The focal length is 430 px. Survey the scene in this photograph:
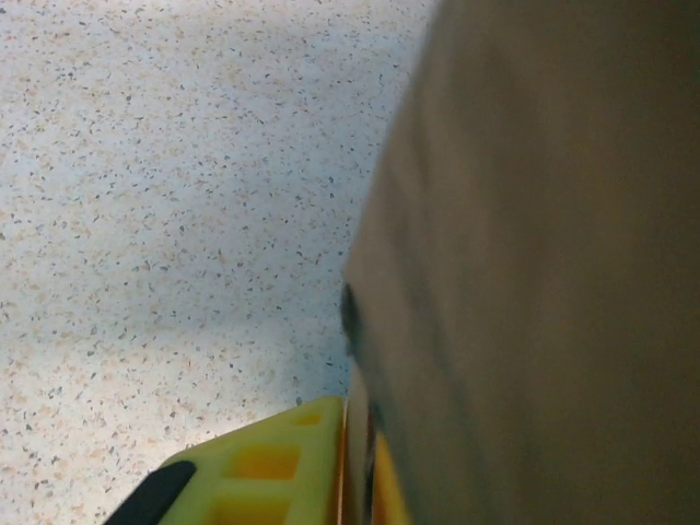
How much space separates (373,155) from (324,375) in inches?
6.03

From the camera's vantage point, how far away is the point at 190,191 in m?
0.257

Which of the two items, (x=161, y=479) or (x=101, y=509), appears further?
(x=101, y=509)

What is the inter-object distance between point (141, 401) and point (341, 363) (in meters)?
0.106

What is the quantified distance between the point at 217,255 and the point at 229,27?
0.176 m

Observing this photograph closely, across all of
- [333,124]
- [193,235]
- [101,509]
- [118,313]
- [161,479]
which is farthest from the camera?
[333,124]

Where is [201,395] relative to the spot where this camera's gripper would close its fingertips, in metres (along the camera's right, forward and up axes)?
(-0.078, 0.128, -0.035)

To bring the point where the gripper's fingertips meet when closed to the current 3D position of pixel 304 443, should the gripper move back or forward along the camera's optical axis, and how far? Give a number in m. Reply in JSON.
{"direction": "back", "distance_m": 0.022}

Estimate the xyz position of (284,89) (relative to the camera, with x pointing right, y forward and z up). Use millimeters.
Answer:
(-46, 300, 122)

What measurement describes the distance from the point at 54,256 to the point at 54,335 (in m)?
0.043

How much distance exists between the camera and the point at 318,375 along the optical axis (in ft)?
0.782

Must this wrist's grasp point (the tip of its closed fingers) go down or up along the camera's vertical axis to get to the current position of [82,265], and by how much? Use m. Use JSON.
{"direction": "up", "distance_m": 0.032}

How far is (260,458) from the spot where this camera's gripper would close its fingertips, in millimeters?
27

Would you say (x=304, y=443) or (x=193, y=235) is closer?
(x=304, y=443)

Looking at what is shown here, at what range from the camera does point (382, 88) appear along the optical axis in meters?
0.322

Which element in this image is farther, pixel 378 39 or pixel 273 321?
pixel 378 39

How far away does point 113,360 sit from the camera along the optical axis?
216mm

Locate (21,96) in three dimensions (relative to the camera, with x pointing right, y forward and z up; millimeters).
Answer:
(-196, 252, 99)

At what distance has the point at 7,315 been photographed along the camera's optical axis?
0.695 feet

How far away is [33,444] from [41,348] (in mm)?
45

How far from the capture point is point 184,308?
23.3 centimetres

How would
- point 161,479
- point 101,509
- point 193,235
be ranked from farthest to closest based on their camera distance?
point 193,235 → point 101,509 → point 161,479

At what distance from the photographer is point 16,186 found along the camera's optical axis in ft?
0.768

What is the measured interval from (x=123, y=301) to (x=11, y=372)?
0.058 m

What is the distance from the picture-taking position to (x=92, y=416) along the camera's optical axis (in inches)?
8.11

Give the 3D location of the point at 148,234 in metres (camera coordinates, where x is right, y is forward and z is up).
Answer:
(-0.115, 0.242, 0.016)

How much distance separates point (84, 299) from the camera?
223mm
